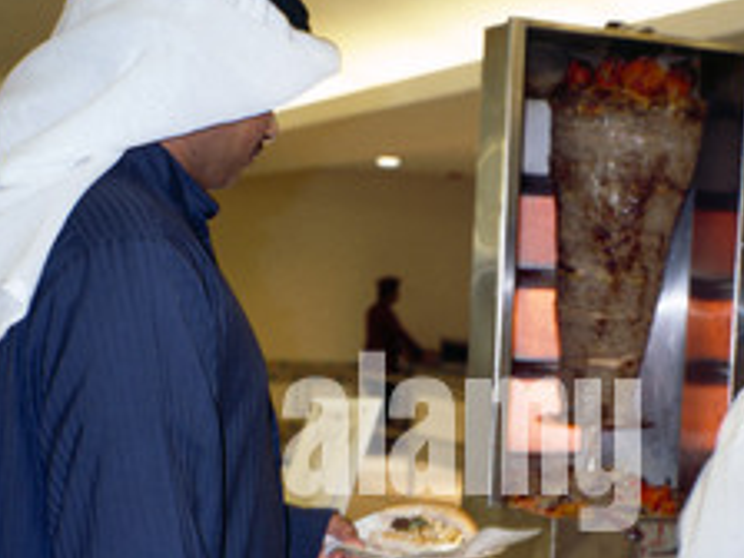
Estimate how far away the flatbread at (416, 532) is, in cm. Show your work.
Endpoints: (356, 531), (476, 525)
Real size ≈ 21.6 cm
Size in pixels = √((476 − 356)² + (531 − 525)²) = 120 px
Focal length ≈ 1470 px
Depth = focal length × real size ÷ size in pixels = 1470 × 21.6 ÷ 120 = 264.6 cm
